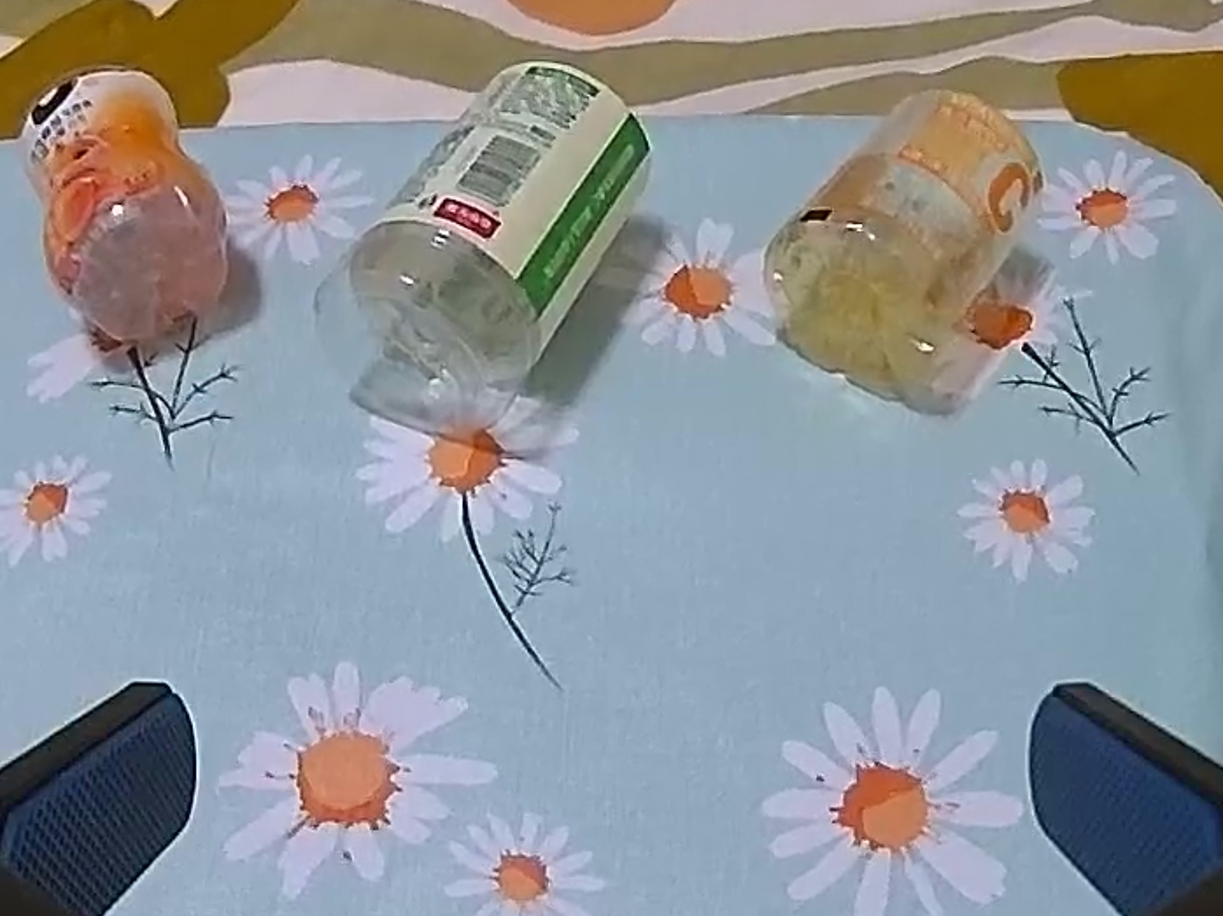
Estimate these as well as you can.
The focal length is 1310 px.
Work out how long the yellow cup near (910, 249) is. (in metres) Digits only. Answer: 0.092
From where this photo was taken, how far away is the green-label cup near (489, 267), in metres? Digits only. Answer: 0.346
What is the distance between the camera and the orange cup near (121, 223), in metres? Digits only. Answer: 0.364
